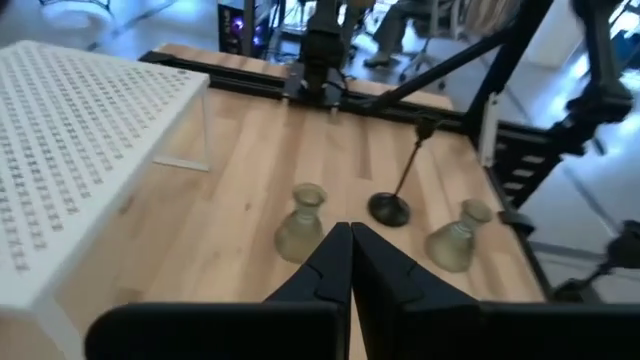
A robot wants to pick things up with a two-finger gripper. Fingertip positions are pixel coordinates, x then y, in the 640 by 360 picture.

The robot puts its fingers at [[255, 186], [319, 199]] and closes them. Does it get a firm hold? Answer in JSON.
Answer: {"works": false, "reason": "slips"}

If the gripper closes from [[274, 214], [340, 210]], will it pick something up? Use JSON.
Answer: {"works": true}

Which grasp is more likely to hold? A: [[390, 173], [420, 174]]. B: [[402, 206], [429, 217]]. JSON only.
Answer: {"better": "A", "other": "finger_hits_object"}

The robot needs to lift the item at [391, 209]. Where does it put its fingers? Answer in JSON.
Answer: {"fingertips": [[390, 171], [420, 181]]}

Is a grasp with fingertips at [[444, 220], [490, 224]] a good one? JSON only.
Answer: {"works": true}

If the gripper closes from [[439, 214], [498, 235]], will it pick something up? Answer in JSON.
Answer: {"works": true}

